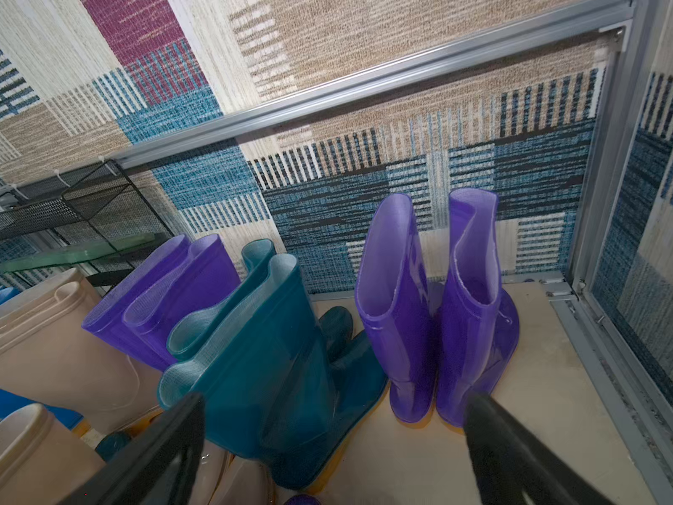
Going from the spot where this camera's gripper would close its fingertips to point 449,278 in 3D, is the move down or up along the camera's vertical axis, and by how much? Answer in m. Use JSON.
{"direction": "up", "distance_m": 0.028}

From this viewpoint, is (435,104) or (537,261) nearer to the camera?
(435,104)

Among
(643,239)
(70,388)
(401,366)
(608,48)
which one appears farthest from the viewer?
(70,388)

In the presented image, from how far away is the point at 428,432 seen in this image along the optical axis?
0.394m

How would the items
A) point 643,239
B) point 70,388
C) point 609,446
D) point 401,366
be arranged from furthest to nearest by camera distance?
point 70,388 > point 643,239 > point 609,446 > point 401,366

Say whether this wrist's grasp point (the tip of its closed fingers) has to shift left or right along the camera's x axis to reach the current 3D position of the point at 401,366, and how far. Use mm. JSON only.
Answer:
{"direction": "right", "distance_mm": 64}

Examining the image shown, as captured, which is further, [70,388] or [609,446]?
[70,388]

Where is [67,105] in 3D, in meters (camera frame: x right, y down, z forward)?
(-0.497, -0.253, 0.518)

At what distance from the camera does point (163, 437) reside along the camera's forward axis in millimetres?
74

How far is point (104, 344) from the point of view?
441mm

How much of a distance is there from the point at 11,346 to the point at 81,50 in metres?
0.432

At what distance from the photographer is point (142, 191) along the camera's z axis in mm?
620

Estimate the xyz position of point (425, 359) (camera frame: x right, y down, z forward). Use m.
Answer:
(0.101, 0.114, 0.325)

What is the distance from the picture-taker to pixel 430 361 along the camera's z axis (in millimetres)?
350

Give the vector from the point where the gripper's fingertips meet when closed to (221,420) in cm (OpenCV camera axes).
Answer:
(-9.9, 8.5, 15.0)

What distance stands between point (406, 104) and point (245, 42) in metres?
0.259

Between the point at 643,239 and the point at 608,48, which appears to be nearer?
the point at 608,48

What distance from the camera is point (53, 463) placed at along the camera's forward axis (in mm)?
250

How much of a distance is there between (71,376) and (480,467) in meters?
0.568

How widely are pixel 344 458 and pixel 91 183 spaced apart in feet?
2.157

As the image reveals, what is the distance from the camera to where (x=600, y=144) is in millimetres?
404

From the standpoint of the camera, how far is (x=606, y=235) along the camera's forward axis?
18.09 inches

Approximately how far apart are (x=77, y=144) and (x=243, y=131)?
1.253 feet

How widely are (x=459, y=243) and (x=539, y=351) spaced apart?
303 millimetres

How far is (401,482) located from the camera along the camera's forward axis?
0.363 metres

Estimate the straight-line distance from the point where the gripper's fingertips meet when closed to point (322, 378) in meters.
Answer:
0.273

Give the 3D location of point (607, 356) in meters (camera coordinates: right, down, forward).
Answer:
(0.395, 0.142, 0.416)
